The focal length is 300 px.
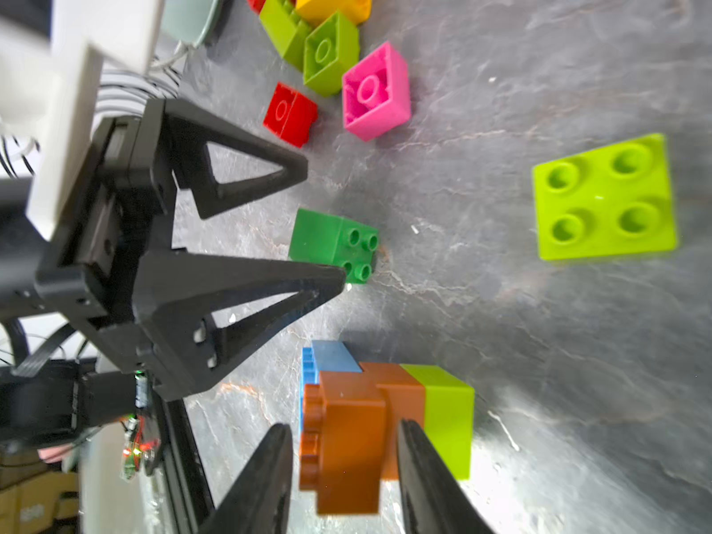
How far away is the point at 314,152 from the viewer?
219mm

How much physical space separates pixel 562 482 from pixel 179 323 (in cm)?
14.3

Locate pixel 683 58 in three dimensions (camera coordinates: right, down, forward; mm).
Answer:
(105, -63, 101)

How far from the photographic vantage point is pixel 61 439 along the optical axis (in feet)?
1.080

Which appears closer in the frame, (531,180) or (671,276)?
(671,276)

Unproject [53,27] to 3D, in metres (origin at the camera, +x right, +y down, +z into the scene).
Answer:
(-0.075, -0.055, 0.070)

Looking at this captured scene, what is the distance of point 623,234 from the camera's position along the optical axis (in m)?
0.089

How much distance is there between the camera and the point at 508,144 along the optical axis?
13.3cm

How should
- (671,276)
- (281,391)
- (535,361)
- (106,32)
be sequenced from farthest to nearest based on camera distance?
(281,391) > (535,361) > (671,276) > (106,32)

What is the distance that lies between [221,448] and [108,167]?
246mm

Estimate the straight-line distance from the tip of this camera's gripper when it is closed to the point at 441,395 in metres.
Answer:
0.040

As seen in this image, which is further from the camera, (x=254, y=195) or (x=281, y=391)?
(x=281, y=391)

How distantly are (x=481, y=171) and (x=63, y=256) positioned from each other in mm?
162

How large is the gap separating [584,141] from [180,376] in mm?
175

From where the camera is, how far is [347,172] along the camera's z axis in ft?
0.640

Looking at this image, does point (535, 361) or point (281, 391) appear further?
point (281, 391)

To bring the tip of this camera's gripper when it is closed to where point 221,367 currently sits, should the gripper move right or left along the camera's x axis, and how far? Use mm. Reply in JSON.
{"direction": "left", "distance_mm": 54}

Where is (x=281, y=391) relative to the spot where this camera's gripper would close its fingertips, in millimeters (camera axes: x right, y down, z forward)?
(-52, 35, 124)

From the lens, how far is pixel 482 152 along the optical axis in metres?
0.140

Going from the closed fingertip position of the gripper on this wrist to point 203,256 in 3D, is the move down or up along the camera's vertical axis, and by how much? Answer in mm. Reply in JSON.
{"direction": "up", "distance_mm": 54}

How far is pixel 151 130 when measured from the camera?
134 millimetres

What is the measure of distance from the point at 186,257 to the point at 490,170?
0.129 meters

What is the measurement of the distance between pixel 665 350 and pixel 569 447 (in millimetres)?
43

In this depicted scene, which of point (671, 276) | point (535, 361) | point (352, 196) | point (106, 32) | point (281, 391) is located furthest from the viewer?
point (281, 391)

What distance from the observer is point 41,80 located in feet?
0.263

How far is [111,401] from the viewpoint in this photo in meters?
0.367

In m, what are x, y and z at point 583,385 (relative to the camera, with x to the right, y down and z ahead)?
(0.080, 0.039, 0.109)
